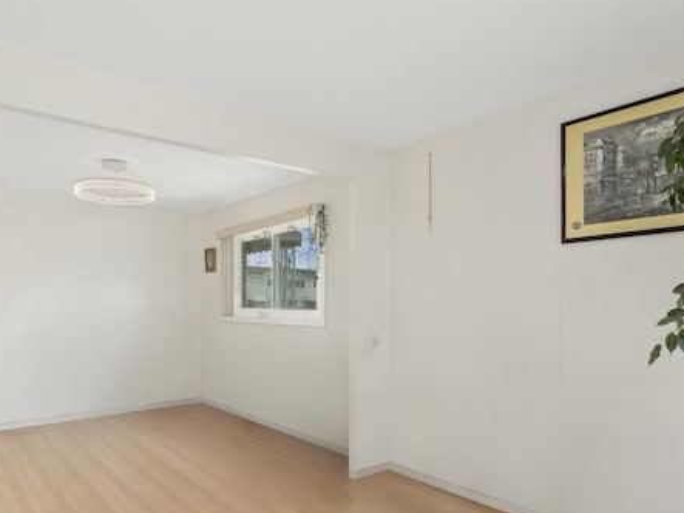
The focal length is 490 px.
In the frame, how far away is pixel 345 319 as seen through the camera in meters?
4.11

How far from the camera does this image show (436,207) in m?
3.47

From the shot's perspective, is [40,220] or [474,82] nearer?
[474,82]

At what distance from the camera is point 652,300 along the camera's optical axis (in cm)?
248

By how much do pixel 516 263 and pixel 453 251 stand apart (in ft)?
1.46

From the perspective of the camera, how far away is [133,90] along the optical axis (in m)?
2.44

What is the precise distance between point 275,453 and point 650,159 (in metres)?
3.21

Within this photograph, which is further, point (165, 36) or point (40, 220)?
point (40, 220)

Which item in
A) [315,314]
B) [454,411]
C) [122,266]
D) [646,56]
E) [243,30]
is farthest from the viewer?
[122,266]

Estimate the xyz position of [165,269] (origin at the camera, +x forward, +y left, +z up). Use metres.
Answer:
(5.75, 2.16, -0.16)

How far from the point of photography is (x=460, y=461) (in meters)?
3.16

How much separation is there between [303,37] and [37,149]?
236 centimetres

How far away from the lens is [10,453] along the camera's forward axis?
144 inches

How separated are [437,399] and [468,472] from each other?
48 centimetres

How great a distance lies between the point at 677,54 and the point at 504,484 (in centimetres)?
239

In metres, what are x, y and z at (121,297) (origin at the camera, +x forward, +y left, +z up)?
(5.35, 2.56, -0.47)

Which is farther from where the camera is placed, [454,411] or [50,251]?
[50,251]

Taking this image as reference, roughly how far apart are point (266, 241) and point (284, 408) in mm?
1734

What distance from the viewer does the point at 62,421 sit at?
4.73m

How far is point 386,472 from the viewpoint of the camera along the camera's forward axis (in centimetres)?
356

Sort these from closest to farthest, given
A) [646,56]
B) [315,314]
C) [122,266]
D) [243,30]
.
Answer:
[243,30] < [646,56] < [315,314] < [122,266]

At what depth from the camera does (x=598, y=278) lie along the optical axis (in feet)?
8.74

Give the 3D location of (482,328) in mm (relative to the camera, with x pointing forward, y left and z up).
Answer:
(3123, -858, -453)
